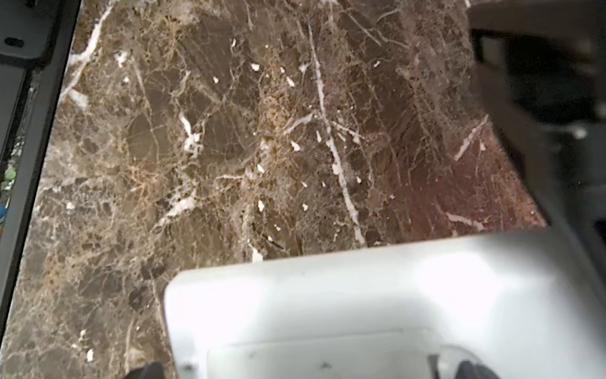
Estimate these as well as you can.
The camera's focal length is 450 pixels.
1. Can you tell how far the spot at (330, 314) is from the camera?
114 millimeters
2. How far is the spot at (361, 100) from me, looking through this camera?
389 millimeters
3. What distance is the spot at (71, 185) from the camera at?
273 millimeters
